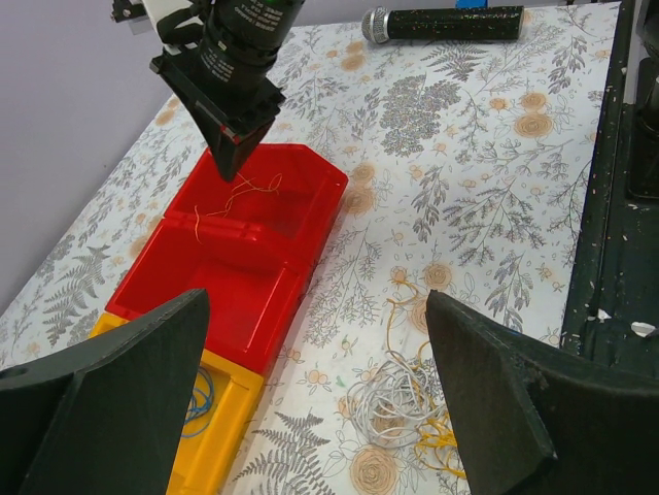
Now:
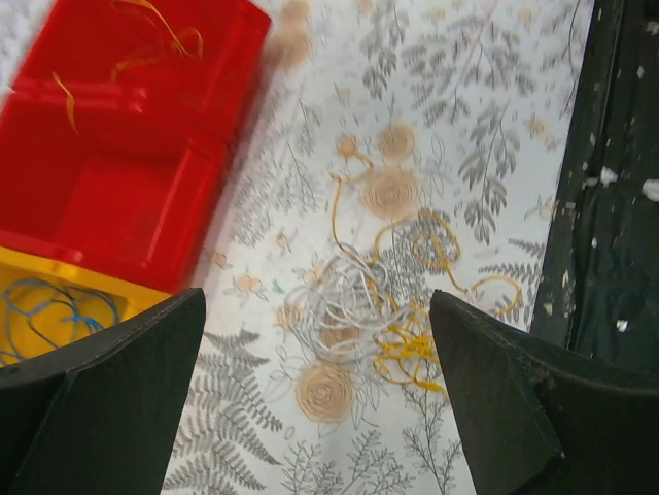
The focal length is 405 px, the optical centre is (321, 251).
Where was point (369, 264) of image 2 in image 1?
[413, 369]
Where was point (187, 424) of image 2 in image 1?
[259, 489]
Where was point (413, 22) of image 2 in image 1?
[452, 188]
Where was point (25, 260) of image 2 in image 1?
hidden
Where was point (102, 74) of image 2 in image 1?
[218, 208]
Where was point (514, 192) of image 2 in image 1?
[528, 321]
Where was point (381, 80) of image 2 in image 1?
[427, 229]
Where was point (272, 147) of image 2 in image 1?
[341, 272]
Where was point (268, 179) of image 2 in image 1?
[337, 296]
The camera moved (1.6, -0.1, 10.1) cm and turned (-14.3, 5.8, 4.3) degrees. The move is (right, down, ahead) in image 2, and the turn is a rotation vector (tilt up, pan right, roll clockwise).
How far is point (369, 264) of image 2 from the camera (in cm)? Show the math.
Same point in image 1: (413, 369)
Lens distortion: small
Without the rotation = (413, 369) rotated by (14.3, -5.8, -4.3) degrees = (372, 258)
Disparity in y = 258 - 264 = -6 px, too small to triangulate
Estimated depth: about 28.6 cm
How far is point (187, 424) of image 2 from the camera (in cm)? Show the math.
Same point in image 1: (259, 489)
Lens distortion: small
Without the rotation = (259, 489) rotated by (14.3, -5.8, -4.3) degrees = (238, 376)
Disparity in x = 238 - 187 = 51 px
Pixels from centre = 238 - 321 = -83 px
Depth = (focal length * move right - pixels from centre * move ahead) / disparity = (405 * 1.6 - (-83) * 10.1) / 51 = (648 - (-838.3)) / 51 = 1486.3 / 51 = 29.1 cm
